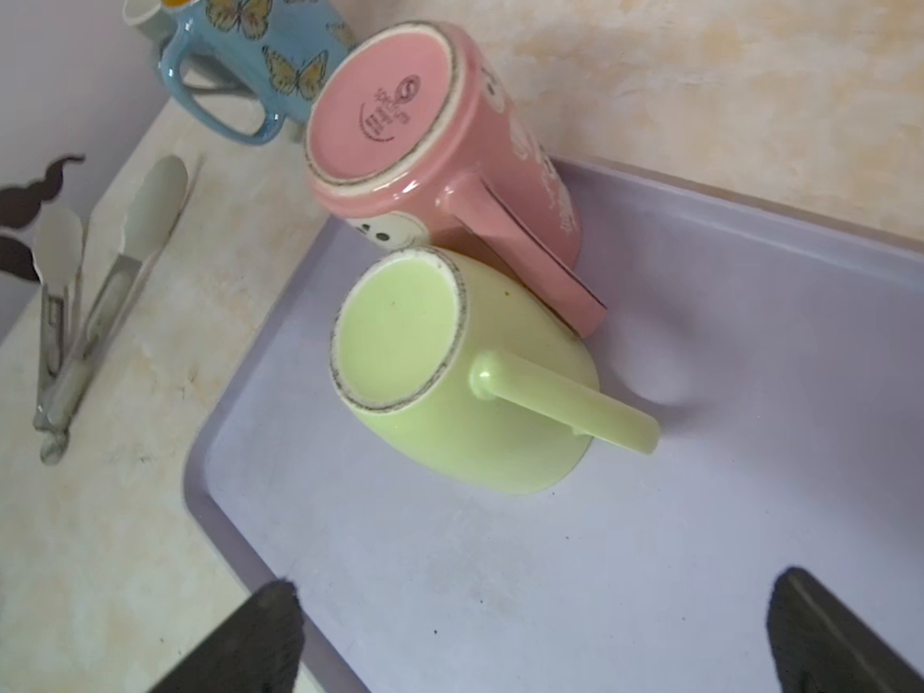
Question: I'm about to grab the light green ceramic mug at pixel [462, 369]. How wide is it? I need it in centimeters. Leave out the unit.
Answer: 7.1

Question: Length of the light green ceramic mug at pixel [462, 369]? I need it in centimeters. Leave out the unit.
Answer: 11.8

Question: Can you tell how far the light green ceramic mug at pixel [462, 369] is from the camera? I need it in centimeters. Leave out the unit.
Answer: 17.6

